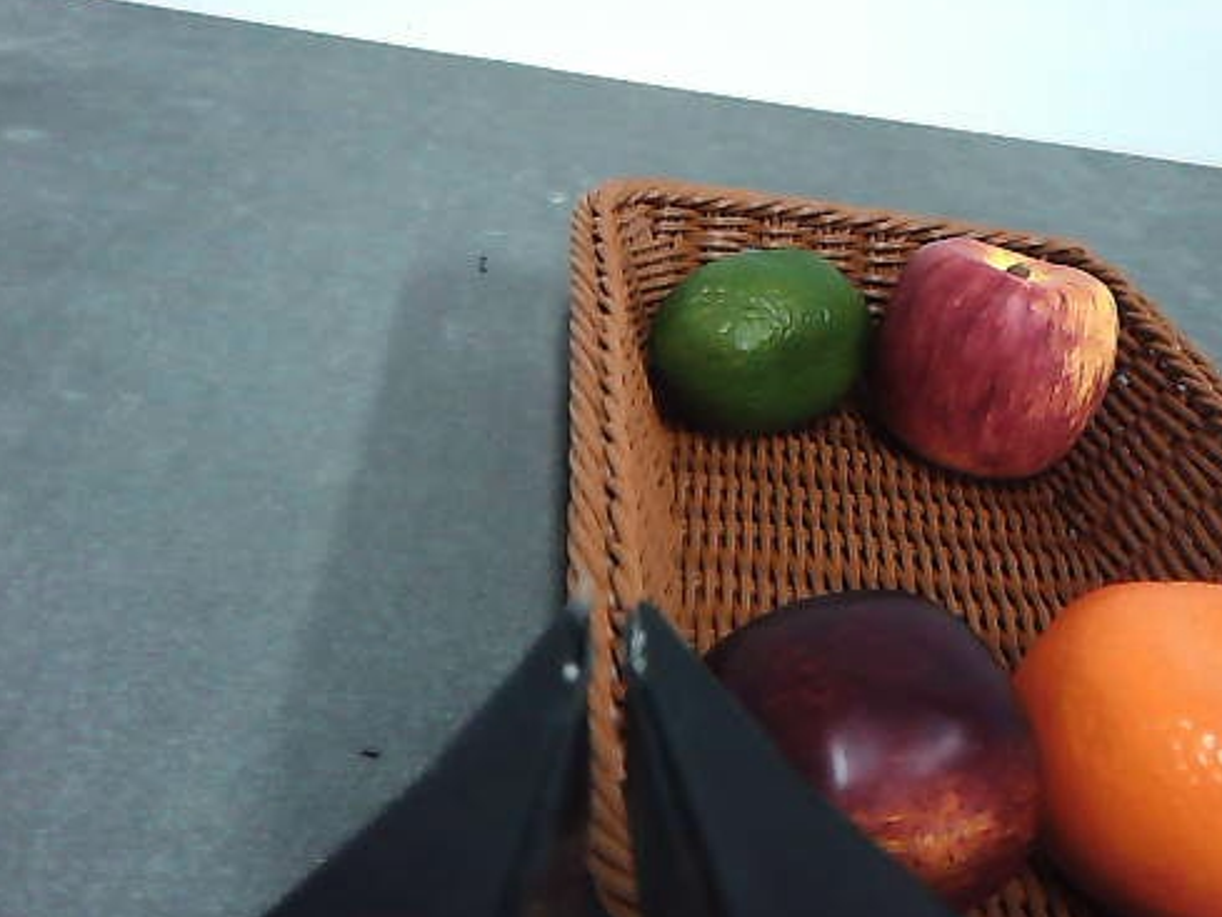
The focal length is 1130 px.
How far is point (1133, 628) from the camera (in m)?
0.235
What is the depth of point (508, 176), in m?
0.565
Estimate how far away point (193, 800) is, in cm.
24.2
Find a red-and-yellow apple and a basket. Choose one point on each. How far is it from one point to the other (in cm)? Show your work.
Red-and-yellow apple: at (995, 338), depth: about 33.6 cm
Basket: at (723, 530), depth: about 32.9 cm
Difference in the image plane: about 9.9 cm
Depth difference = 33.6 - 32.9 = 0.7 cm
Total distance = sqrt(difference in the image plane^2 + depth difference^2) = sqrt(9.9^2 + 0.7^2) = 9.9 cm
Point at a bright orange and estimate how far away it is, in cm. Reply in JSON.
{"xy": [1213, 730], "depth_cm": 21.1}
